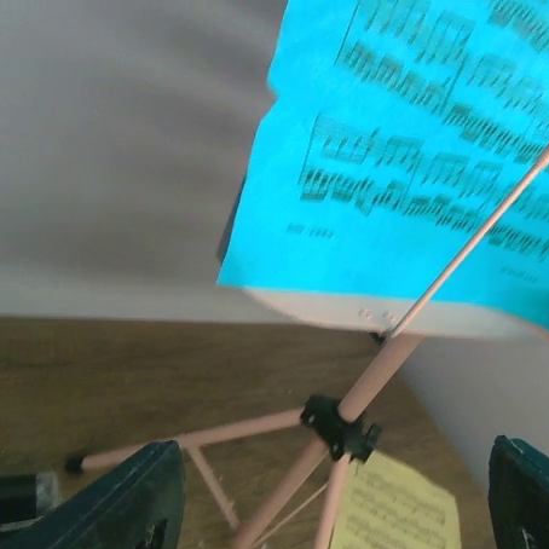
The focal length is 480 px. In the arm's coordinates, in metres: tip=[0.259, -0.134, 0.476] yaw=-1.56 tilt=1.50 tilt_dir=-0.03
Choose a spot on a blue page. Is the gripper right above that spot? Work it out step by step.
Blue page: at (416, 108)
Going straight down, the gripper lands: below the picture
Error right in the picture ≈ 0.001 m
Error up in the picture ≈ 0.122 m
Picture right, in the arm's axes = (cos(yaw), sin(yaw)) = (cos(-1.56), sin(-1.56)) = (0.011, -1.000)
Picture up, in the arm's axes = (-sin(yaw), cos(yaw)) = (1.000, 0.011)
Move = error right · picture right + error up · picture up = 0.001 · (0.011, -1.000) + 0.122 · (1.000, 0.011) = (0.122, 0.000) m
Goal = tip + move = (0.259, -0.134) + (0.122, 0.000) = (0.381, -0.134) m
Length of the move = √(0.122² + 0.000²) = 0.122 m
Lined up (within 0.02 m)? 0.122 ≥ 0.02, so no
